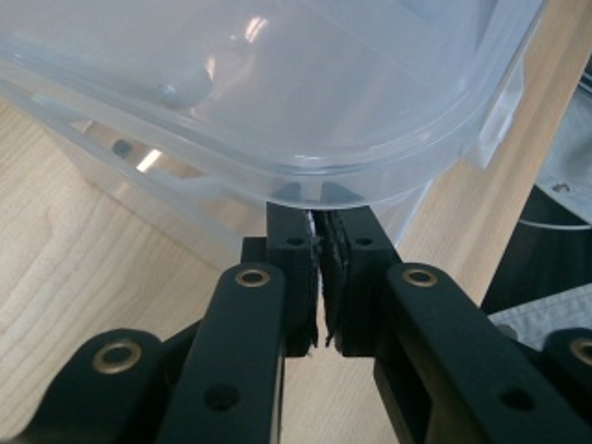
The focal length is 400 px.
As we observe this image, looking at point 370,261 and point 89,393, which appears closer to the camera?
point 89,393

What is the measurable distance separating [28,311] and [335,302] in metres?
0.203

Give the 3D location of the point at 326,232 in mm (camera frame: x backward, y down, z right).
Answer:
(-100, 3, 7)

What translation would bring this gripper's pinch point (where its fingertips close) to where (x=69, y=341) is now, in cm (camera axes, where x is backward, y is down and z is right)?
(-10.0, 5.8, -12.9)

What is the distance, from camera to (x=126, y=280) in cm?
22.7

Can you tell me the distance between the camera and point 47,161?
0.239 metres

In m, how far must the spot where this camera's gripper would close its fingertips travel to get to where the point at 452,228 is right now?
0.188

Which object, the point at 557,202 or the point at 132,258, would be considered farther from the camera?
the point at 557,202

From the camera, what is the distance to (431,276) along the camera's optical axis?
0.253 feet

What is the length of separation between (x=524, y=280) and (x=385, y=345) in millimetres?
252

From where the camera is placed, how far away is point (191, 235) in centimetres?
23.4

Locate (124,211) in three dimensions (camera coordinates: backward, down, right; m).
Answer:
(-0.238, -0.006, -0.103)

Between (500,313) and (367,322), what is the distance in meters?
0.229

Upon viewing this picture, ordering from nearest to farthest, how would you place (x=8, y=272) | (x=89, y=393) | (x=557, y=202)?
(x=89, y=393), (x=8, y=272), (x=557, y=202)

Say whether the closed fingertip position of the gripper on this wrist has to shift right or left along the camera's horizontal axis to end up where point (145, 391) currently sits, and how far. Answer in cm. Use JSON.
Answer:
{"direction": "left", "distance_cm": 2.6}

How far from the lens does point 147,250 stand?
0.234 metres

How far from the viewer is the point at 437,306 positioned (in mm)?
69

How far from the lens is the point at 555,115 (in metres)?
0.314

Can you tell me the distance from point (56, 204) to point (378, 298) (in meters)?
0.221

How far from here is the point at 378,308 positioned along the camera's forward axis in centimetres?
8.3

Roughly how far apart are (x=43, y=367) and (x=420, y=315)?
21.9cm

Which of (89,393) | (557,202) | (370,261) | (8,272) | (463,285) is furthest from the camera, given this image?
(557,202)

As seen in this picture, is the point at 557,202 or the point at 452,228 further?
the point at 557,202

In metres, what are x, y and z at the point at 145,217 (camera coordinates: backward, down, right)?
(-0.237, -0.003, -0.090)

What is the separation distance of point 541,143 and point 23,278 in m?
0.358

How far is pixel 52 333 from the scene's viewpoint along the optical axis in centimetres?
21.3

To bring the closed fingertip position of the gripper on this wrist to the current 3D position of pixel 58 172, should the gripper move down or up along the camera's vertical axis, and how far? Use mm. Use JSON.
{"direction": "up", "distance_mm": 37}
